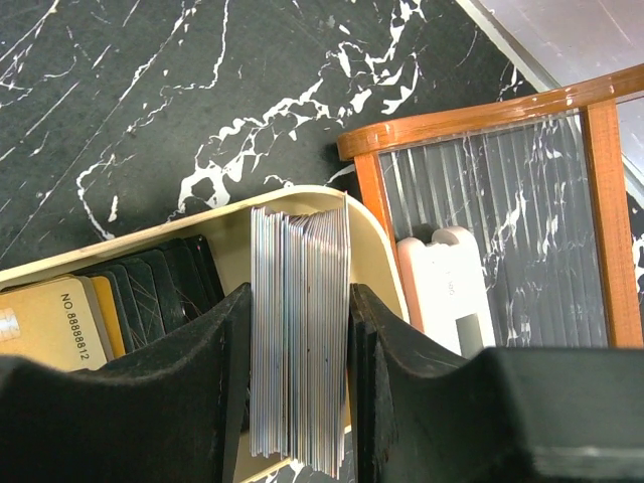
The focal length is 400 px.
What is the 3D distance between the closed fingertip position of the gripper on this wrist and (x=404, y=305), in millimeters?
51

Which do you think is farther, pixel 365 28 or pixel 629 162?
pixel 629 162

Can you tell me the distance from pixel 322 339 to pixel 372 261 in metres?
0.06

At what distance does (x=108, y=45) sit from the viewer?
0.528 feet

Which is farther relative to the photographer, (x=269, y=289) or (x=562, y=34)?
(x=562, y=34)

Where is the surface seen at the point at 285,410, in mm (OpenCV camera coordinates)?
(-13, 55, 131)

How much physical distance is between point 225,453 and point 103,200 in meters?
0.12

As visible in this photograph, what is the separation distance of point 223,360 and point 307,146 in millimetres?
130

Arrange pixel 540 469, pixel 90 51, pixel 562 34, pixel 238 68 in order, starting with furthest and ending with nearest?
pixel 562 34 > pixel 238 68 > pixel 90 51 > pixel 540 469

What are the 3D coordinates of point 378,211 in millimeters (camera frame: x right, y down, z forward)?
(27, -16, 190)

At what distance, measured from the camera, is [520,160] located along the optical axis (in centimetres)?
24.4

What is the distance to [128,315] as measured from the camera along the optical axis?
156 mm

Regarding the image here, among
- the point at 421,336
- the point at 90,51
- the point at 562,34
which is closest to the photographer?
the point at 421,336

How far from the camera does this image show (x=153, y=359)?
0.08m

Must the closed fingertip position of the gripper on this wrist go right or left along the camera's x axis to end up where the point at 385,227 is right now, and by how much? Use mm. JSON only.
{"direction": "right", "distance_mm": 39}

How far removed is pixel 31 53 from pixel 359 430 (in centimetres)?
18.0

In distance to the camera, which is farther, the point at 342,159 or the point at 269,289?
the point at 342,159

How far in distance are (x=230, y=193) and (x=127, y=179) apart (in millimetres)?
44

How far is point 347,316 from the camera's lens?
124 millimetres

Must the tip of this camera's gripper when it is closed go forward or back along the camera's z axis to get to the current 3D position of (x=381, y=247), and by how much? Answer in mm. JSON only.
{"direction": "forward", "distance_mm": 25}

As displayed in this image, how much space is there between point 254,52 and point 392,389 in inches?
6.71

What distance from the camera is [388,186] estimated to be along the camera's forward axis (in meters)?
0.21

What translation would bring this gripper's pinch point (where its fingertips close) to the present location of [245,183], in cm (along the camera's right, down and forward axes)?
(-2.8, -4.5, 3.5)

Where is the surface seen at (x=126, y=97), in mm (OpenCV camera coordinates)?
(-82, -62, 164)

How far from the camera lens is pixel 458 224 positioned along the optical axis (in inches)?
9.04

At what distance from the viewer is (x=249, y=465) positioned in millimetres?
158

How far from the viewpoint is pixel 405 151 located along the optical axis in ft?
0.70
